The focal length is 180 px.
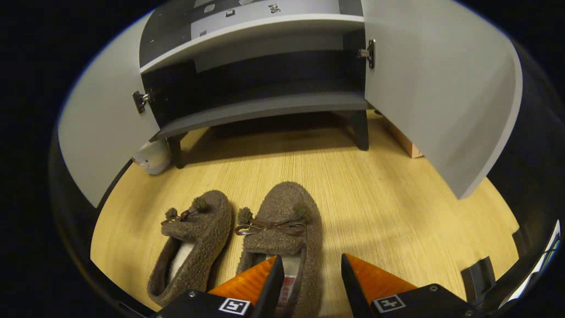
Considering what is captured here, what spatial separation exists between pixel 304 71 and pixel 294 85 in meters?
0.110

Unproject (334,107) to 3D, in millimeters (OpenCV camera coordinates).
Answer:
(90, -108, 294)

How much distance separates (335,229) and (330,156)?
7.41 inches

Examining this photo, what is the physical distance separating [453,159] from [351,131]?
362mm

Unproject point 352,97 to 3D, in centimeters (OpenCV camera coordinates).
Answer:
(13.6, -14.6, 31.6)

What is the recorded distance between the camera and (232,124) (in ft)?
1.901

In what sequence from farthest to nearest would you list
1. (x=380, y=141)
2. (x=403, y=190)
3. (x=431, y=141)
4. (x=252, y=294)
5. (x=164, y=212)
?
(x=380, y=141) → (x=164, y=212) → (x=403, y=190) → (x=431, y=141) → (x=252, y=294)

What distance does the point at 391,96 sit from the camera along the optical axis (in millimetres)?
189

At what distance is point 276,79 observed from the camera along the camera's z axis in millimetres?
529

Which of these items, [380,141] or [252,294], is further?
[380,141]

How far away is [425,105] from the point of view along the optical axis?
0.403 feet

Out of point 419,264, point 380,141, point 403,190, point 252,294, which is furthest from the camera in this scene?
point 380,141

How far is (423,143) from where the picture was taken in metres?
0.136

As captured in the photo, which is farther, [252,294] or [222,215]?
[222,215]

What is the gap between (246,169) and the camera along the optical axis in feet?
1.246

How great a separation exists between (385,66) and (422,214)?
276mm

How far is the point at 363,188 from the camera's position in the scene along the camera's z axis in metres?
0.285

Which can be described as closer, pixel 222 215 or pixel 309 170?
pixel 222 215

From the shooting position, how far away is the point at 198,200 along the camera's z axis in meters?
0.207

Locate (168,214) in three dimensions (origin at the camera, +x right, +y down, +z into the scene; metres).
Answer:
(-0.174, 0.086, 0.209)

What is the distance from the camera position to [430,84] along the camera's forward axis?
0.106 m

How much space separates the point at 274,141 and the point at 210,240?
0.322 m

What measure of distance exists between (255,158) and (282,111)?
0.149 metres
